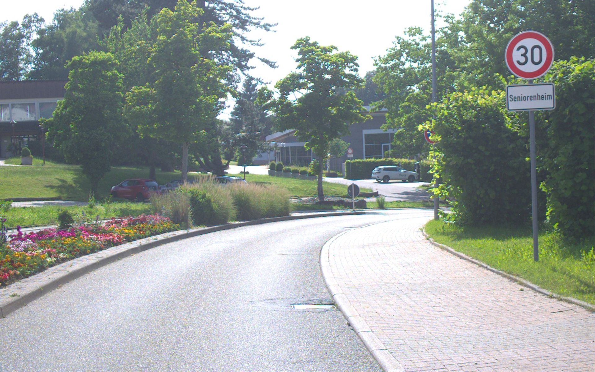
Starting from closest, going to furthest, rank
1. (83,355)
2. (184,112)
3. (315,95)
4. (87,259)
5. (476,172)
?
(83,355) < (87,259) < (476,172) < (184,112) < (315,95)

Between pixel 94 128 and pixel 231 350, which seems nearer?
pixel 231 350

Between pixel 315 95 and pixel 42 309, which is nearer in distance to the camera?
pixel 42 309

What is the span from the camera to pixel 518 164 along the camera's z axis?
21.7m

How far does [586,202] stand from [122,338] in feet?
29.8

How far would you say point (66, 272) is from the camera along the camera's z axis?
15.2 m

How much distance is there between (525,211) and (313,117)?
1475 inches

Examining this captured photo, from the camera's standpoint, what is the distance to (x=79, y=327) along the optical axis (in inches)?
418

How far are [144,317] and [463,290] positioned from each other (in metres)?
4.13

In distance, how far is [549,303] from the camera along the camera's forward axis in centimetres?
1102

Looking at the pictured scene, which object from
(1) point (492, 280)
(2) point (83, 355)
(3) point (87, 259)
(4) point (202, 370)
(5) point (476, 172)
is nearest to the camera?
(4) point (202, 370)

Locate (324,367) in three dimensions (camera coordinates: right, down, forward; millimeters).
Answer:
(228, 1446, 8338)

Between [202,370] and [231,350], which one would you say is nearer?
[202,370]

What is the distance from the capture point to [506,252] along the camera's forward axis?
1624 centimetres

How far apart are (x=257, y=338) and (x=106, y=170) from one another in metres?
57.6

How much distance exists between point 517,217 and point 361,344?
13.8 metres

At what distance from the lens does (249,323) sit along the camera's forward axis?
1076 centimetres

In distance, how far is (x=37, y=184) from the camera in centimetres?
6876

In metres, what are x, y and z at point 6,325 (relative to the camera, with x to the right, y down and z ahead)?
(-2.93, 1.45, 10.77)

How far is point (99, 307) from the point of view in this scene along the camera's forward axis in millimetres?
12216

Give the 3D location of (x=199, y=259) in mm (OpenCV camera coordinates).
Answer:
(-1764, 1398, 19420)

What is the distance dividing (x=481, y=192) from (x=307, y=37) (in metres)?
40.1

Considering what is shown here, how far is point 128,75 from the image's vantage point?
6668 cm
